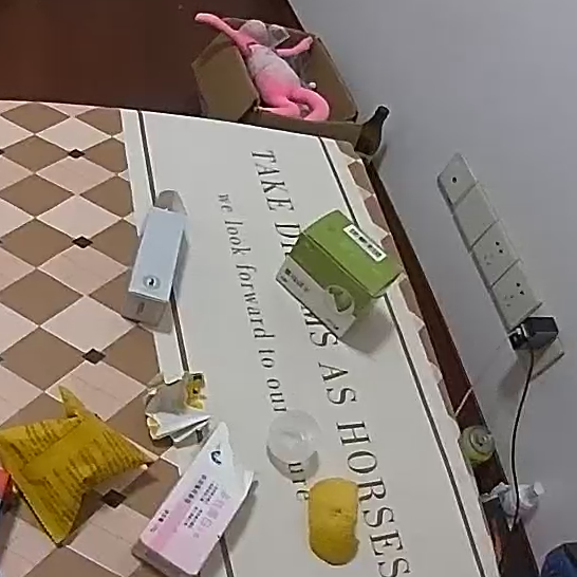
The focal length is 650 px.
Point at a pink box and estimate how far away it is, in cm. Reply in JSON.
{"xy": [198, 513], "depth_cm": 43.0}
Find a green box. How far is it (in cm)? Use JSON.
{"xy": [346, 272], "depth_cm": 54.9}
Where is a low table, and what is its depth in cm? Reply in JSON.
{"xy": [349, 169], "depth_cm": 74.6}
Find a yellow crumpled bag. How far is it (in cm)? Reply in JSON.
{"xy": [66, 465], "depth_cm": 40.7}
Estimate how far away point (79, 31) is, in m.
1.420
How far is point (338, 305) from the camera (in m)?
0.577
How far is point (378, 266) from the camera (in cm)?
56.2
